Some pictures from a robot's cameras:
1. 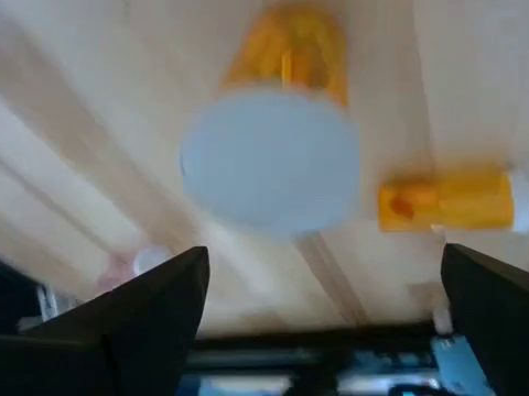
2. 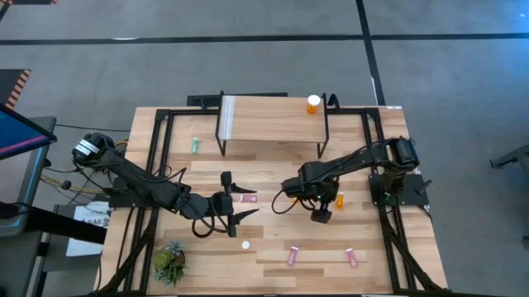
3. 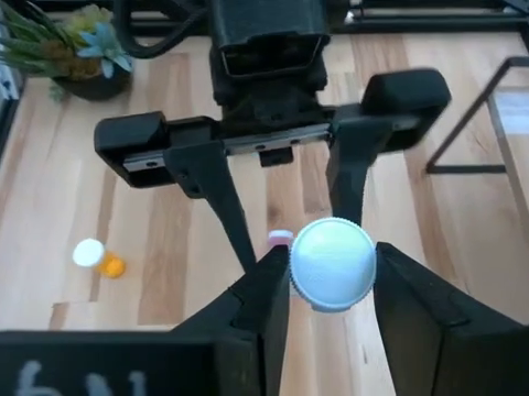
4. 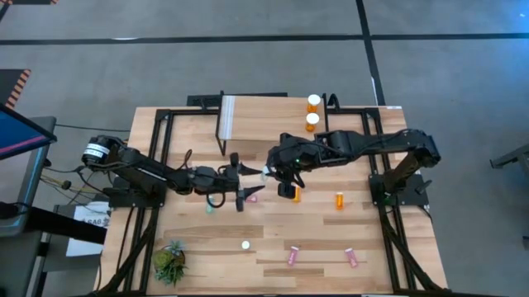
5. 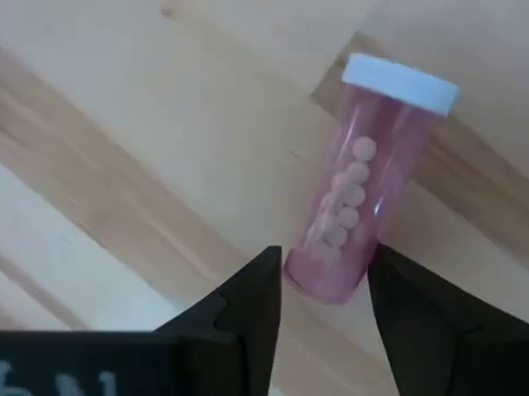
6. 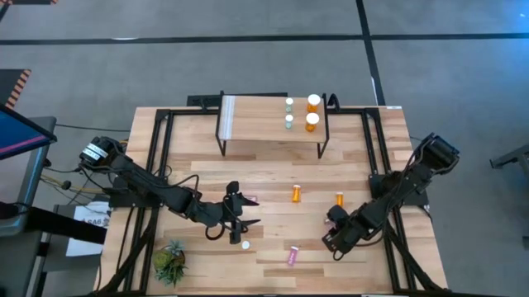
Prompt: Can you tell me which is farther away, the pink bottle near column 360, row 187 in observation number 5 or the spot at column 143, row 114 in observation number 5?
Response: The more distant is the spot at column 143, row 114 in observation number 5.

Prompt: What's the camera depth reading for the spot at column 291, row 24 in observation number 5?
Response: The depth is 98 mm.

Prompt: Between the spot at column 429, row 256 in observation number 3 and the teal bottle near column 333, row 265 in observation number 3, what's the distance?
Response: ~332 mm

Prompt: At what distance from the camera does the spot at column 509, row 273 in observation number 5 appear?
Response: 98 mm from the camera.

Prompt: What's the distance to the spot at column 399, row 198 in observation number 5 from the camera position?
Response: The camera is 101 mm from the spot at column 399, row 198 in observation number 5.

